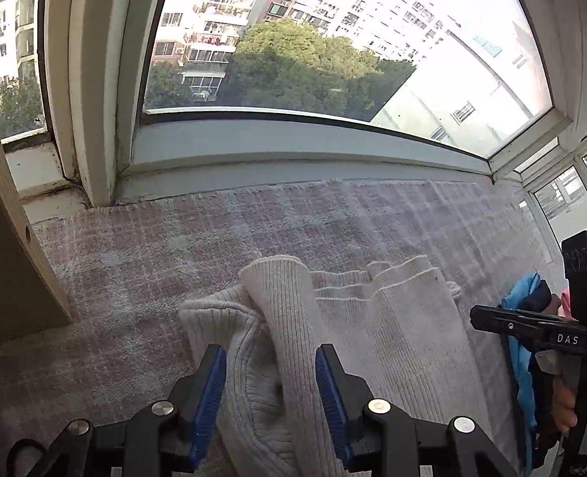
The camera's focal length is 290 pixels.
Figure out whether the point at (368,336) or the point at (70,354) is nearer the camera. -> That would be the point at (70,354).
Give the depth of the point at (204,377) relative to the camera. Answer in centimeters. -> It's 8.6 cm away.
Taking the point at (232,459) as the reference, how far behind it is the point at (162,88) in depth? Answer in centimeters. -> Roughly 6.6 cm.
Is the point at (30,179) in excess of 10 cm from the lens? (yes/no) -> yes
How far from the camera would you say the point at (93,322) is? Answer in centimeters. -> About 13.3 cm.
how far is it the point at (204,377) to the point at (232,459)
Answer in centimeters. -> Around 8.4 cm, point to point.
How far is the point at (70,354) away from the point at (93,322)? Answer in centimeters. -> That's roughly 2.4 cm.
